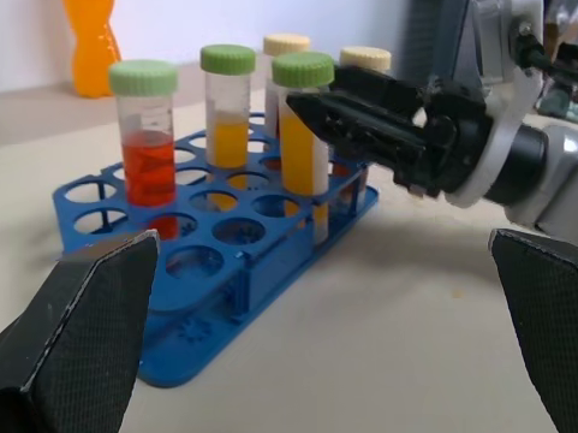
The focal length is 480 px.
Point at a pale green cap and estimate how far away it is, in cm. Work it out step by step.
Location: (303, 70)
Edges: (272, 70), (333, 70)
Size in the image = 333 - 272 = 61 px
True size: about 3.2 cm
Depth = focal length * true size / size in the image = 480 * 3.2 / 61 = 25.2 cm
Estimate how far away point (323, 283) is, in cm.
28.3
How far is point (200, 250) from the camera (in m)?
0.23
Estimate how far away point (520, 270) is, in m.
0.09
